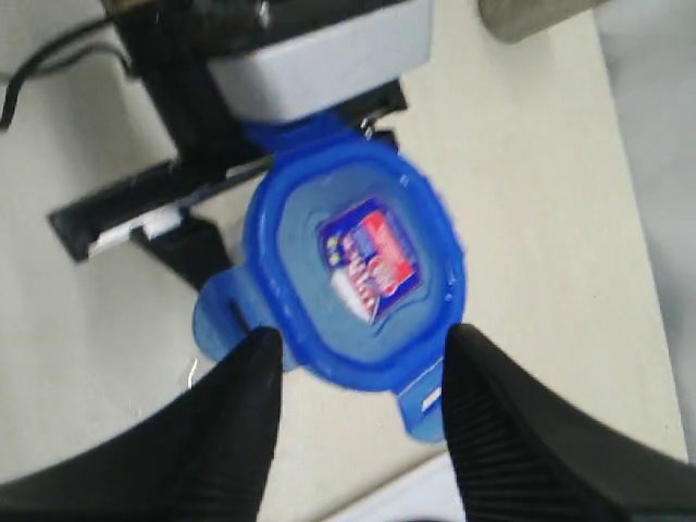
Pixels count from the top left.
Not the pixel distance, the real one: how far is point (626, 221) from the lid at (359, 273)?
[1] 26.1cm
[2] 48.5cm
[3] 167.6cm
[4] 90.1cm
2

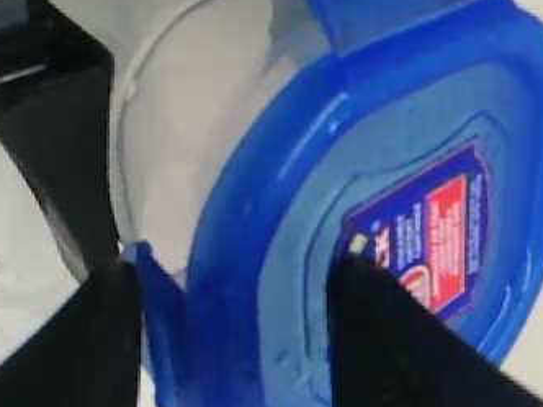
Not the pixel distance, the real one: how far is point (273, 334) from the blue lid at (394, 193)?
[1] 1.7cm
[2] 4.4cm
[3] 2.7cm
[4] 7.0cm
3

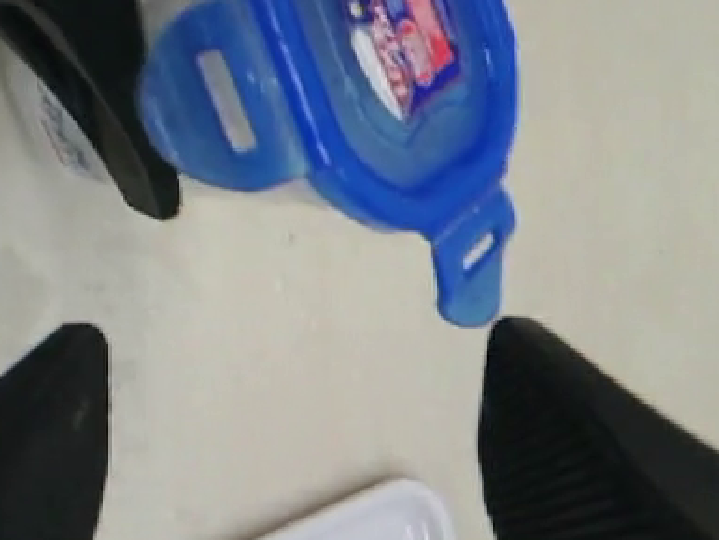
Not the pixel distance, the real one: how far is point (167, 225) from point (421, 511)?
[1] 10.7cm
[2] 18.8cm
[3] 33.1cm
2

